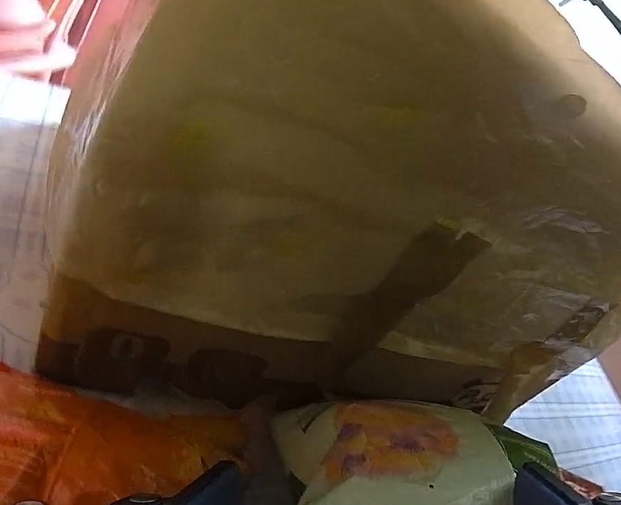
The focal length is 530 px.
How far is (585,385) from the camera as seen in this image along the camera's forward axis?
17.91 inches

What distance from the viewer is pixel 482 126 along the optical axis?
0.13 metres

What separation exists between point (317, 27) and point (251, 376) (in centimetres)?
13.6

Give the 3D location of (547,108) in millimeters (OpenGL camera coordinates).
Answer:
(62, 41, -130)

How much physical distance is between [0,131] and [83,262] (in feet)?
0.62

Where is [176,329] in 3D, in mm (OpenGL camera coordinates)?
(-45, -25, -174)

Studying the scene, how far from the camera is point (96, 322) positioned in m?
0.17

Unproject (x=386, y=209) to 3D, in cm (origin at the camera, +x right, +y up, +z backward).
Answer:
(2.1, 1.2, -15.1)

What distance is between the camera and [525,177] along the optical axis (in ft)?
0.49

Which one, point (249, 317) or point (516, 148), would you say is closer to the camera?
point (516, 148)

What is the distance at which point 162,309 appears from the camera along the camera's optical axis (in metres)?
0.17

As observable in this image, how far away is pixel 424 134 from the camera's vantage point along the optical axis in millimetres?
133

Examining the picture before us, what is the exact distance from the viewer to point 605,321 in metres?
0.22

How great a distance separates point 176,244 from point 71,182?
37mm

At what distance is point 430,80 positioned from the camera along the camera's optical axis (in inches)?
4.80

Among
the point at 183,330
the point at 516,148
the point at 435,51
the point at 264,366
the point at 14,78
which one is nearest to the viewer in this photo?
the point at 435,51

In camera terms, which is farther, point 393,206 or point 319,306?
point 319,306

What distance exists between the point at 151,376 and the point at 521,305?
0.15 m

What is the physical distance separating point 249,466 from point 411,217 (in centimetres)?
11.9

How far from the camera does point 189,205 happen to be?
0.14 m

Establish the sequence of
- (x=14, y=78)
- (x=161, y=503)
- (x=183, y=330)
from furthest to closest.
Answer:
(x=14, y=78), (x=183, y=330), (x=161, y=503)

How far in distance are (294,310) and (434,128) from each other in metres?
0.08

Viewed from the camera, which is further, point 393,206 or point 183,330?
point 183,330
